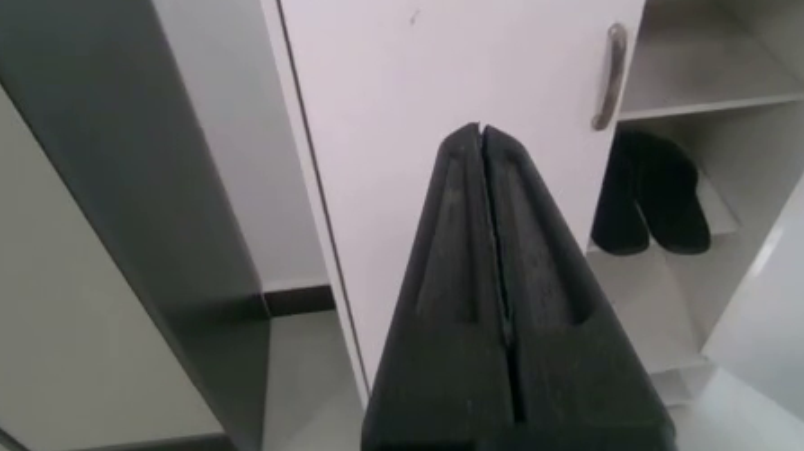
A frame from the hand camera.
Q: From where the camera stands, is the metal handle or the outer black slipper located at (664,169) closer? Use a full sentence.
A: Of the outer black slipper located at (664,169) and the metal handle, the one nearer the lens is the metal handle.
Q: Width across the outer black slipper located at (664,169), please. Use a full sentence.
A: From the image, the width of the outer black slipper located at (664,169) is estimated at 86 mm.
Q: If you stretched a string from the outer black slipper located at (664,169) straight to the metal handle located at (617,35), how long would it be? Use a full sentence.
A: The segment joining the outer black slipper located at (664,169) and the metal handle located at (617,35) has a length of 422 mm.
